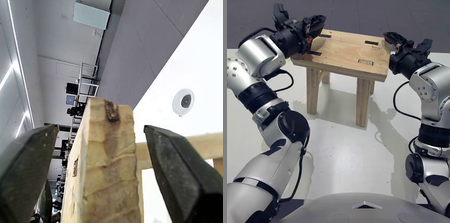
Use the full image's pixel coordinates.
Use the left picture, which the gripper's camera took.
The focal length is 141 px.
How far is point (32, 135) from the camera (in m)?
0.069
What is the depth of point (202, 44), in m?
0.276
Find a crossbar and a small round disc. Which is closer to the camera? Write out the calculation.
Crossbar: at (214, 141), depth ≈ 11.2 cm
Small round disc: at (183, 101), depth ≈ 30.0 cm
Compare the depths: 11.2 < 30.0
Closer: crossbar
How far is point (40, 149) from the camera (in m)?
0.073
